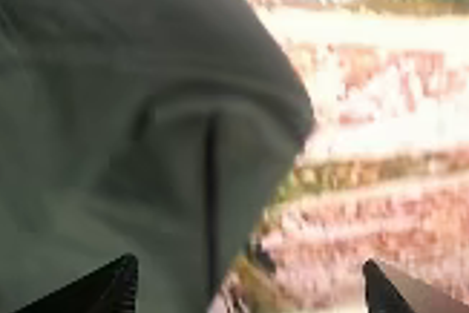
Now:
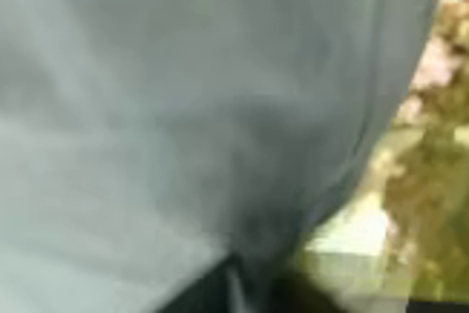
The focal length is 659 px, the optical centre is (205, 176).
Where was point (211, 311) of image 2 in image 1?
on the gripper
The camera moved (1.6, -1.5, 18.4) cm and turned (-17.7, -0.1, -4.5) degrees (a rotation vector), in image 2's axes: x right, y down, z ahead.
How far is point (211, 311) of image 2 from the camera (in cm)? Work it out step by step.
In image 1: it moves with the camera, so can't triangulate
Depth ≈ 12.9 cm
